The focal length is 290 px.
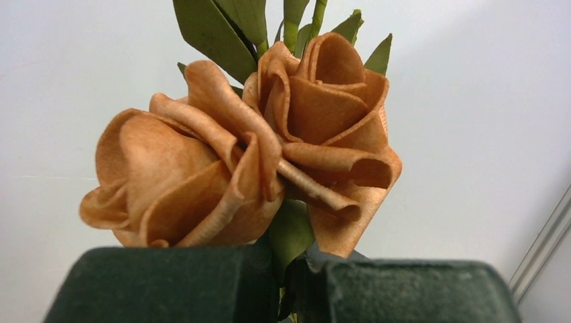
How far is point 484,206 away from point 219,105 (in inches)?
24.36

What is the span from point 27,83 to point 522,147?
0.70 meters

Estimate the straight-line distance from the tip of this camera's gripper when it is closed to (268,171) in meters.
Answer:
0.08

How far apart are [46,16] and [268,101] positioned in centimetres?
28.5

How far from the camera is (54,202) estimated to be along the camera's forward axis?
12.12 inches

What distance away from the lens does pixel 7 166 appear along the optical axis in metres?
0.28

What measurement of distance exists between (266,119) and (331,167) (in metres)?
0.02

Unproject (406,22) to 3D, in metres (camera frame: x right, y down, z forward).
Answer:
(0.141, -0.169, 0.352)

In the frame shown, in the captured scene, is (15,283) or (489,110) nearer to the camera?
(15,283)

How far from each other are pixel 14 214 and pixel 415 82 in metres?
0.49

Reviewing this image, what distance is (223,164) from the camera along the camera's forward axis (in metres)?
0.07

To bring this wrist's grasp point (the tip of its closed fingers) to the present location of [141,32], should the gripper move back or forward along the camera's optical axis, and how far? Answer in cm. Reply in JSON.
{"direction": "forward", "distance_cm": 12.1}

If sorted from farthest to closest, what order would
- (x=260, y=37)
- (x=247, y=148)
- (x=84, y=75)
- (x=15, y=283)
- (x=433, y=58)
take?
(x=433, y=58), (x=84, y=75), (x=260, y=37), (x=247, y=148), (x=15, y=283)

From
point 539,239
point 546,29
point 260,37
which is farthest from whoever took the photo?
point 539,239

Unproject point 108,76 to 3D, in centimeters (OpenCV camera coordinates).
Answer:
(-17.4, -8.2, 27.6)

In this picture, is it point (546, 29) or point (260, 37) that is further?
point (546, 29)

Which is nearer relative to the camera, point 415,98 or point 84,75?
point 84,75

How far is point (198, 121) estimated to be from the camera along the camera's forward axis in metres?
0.07

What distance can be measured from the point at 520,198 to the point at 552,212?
0.427 ft

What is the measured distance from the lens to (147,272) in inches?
1.29

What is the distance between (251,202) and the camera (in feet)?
0.23

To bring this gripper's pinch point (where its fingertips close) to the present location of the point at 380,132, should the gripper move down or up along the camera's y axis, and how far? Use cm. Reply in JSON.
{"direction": "up", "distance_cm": 2.7}

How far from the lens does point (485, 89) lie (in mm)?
430

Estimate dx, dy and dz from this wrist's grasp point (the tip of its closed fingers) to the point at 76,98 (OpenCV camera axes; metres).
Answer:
(-0.205, -0.080, 0.126)

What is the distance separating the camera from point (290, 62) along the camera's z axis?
76mm

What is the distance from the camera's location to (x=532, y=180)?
55.8 centimetres

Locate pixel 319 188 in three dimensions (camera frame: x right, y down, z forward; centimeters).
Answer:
(0.7, 0.6, 7.0)
